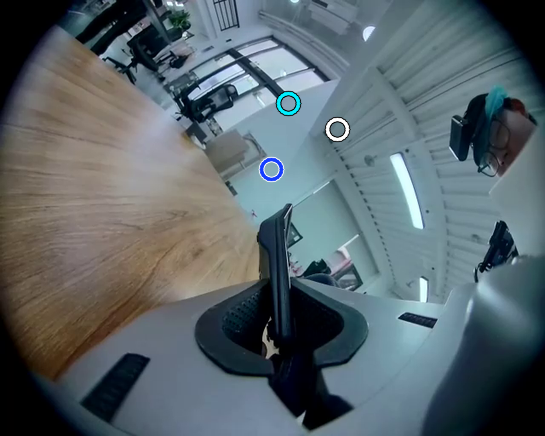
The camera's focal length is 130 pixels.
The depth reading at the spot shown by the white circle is 224 cm.
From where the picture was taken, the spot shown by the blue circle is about 276 cm away.
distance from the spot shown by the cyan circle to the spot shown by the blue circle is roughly 179 cm
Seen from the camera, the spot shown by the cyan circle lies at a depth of 257 cm.
